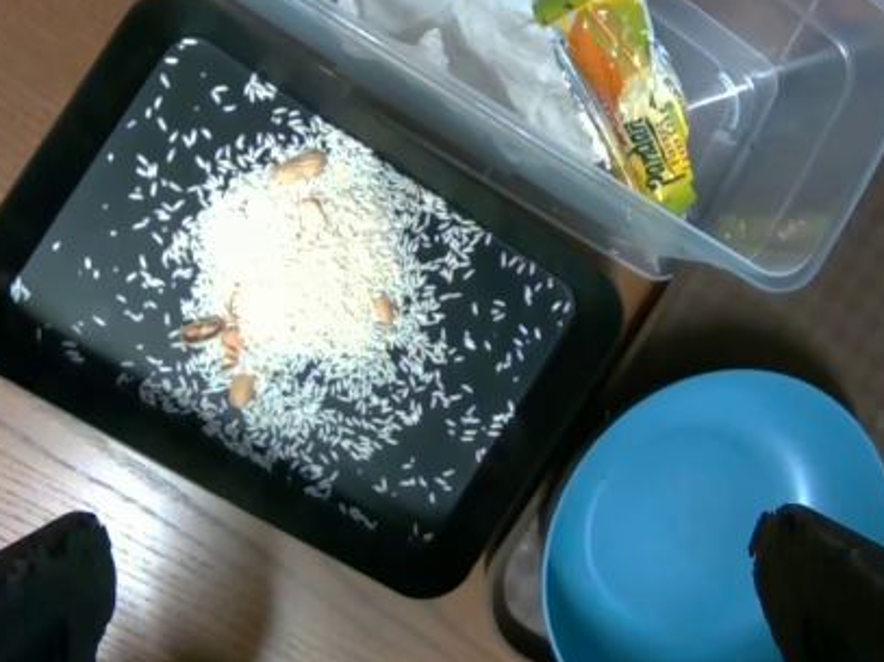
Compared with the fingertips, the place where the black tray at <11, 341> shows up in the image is higher.
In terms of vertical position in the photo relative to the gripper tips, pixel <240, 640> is further down.
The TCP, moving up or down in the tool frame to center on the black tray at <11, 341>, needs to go 9.4cm down.
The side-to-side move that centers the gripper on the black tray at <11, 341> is 20.1cm left.
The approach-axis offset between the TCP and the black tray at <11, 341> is 22.2cm.
